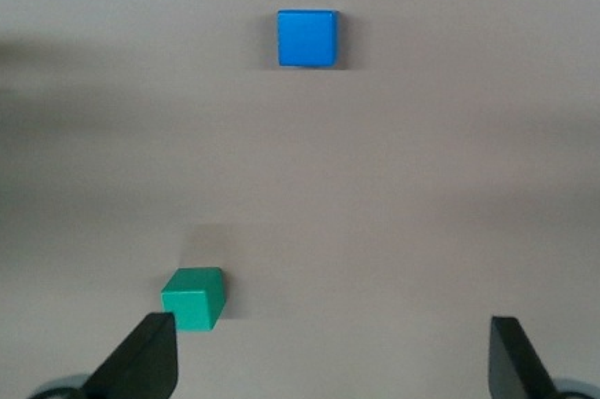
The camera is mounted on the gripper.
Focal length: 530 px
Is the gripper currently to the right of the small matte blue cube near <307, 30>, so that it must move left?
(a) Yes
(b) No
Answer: (a)
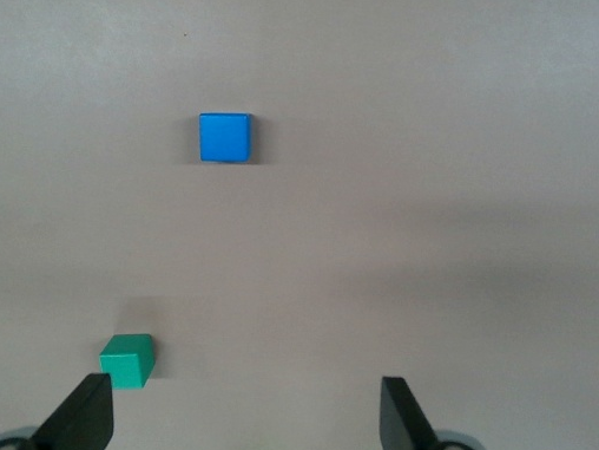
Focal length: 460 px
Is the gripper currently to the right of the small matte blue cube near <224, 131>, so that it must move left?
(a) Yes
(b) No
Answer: (a)
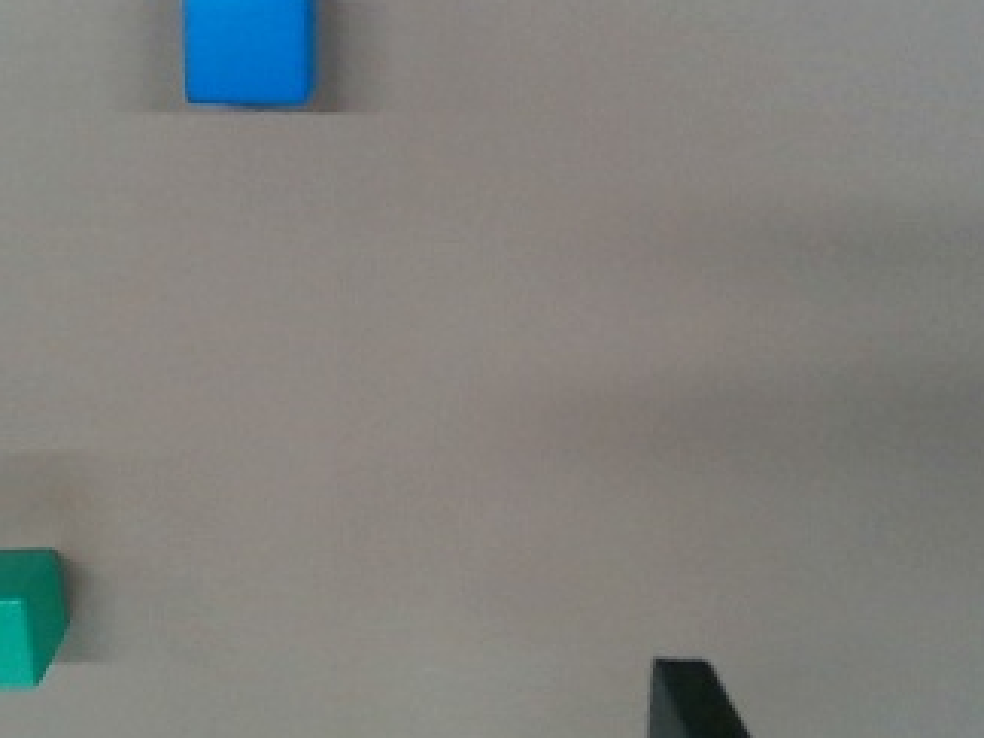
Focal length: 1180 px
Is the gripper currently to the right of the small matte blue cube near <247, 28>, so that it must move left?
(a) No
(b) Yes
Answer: (b)
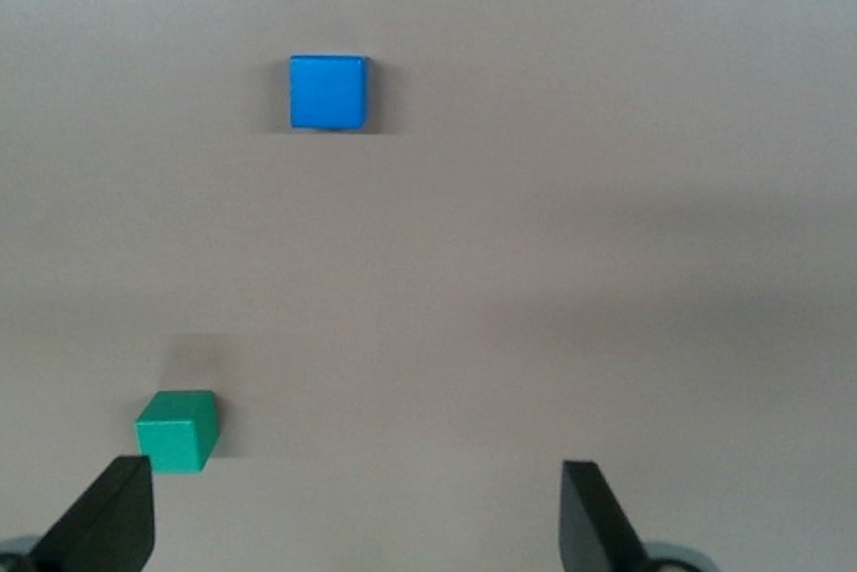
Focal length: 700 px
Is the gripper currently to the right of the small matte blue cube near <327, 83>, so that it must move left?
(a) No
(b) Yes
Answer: (b)
